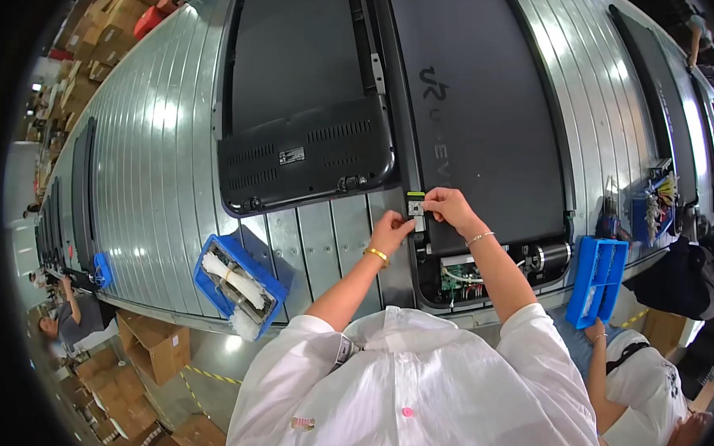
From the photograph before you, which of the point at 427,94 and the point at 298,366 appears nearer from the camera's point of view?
the point at 298,366

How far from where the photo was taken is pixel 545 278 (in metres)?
0.57

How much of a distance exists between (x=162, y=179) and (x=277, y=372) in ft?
3.11

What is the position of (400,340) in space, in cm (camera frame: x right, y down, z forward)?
(6.8, 19.6, 38.1)

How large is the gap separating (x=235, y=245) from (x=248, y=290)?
147 millimetres

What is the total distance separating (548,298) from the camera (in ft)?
1.96

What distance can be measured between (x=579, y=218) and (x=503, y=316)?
0.53 metres

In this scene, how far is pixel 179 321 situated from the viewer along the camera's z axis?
0.83 meters

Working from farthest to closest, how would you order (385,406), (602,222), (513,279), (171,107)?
1. (171,107)
2. (602,222)
3. (513,279)
4. (385,406)

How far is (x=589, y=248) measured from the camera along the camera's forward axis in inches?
20.23

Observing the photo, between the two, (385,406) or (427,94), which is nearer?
(385,406)

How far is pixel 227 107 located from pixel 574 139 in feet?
3.56

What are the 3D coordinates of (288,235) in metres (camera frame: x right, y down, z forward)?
(-0.198, 0.035, 0.701)

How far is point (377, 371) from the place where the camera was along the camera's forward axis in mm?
254

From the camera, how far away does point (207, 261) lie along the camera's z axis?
0.63 m

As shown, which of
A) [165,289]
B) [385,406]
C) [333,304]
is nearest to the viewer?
[385,406]

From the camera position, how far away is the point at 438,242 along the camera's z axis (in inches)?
21.75

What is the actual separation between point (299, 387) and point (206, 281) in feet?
1.94

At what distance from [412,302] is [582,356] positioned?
671 millimetres

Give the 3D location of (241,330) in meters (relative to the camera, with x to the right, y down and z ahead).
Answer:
(-0.345, 0.308, 0.624)

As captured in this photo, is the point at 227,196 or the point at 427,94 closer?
the point at 427,94

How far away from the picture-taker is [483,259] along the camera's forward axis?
16.32 inches

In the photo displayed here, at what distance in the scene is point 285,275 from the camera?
71.5 centimetres
